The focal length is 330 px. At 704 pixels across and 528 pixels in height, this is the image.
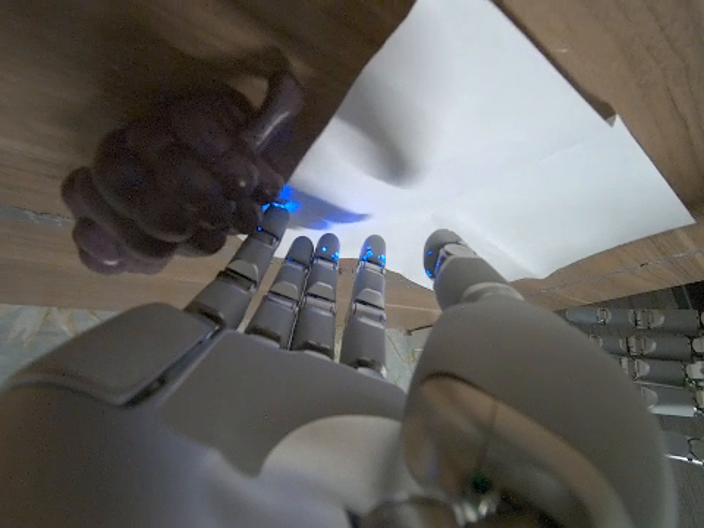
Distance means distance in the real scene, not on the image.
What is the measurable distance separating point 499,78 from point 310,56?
8.1 centimetres

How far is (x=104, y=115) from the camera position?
5.69 inches

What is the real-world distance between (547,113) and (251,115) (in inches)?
5.53

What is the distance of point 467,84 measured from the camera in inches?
5.74

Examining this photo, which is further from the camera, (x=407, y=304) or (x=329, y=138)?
(x=407, y=304)

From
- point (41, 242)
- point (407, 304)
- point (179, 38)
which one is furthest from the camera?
point (407, 304)

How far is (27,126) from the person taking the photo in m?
0.15

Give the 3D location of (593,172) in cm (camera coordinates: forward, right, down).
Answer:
(21.2, 15.1, -5.3)

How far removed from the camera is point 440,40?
0.420ft

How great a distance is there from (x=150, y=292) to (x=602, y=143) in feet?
1.40

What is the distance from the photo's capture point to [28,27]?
0.11 metres

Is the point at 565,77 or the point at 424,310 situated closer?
the point at 565,77

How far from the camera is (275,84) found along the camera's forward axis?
0.13 meters

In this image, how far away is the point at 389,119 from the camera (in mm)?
158

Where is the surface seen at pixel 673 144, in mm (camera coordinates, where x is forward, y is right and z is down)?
(202, 191, -65)

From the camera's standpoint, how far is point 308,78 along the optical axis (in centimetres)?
13.8

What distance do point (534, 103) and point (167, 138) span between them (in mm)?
160
